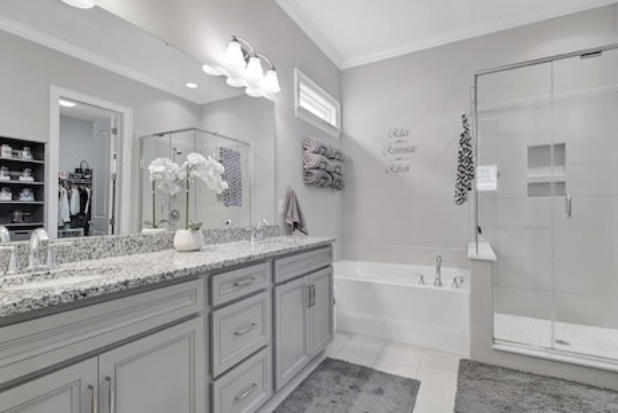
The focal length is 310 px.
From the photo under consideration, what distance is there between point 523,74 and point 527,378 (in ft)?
8.15

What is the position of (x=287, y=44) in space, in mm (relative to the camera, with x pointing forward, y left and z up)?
(2739, 186, 1378)

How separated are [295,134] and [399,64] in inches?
60.3

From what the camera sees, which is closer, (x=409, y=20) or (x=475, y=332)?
(x=475, y=332)

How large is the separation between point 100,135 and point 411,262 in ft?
9.55

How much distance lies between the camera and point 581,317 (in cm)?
261

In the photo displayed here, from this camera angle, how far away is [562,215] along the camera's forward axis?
8.68 feet

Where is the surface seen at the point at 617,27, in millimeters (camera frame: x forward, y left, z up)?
(2666, -2534, 1466)

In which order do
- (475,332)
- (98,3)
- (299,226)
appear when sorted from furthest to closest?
1. (299,226)
2. (475,332)
3. (98,3)

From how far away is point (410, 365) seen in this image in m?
2.15

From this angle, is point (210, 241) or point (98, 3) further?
point (210, 241)

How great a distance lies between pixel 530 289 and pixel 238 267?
8.91 ft

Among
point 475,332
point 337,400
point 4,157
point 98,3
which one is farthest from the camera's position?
point 475,332

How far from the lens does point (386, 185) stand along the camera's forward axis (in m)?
3.47

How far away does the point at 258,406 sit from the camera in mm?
1509

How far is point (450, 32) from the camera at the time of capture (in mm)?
3162

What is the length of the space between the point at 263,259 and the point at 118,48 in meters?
1.21

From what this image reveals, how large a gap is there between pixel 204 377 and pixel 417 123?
3.05 metres

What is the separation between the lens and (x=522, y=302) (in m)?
2.81

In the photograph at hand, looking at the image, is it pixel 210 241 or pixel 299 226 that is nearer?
pixel 210 241

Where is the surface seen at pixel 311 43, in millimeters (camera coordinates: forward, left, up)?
(3125, -22, 1584)

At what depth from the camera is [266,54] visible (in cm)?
248

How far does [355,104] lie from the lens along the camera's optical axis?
3.66 meters
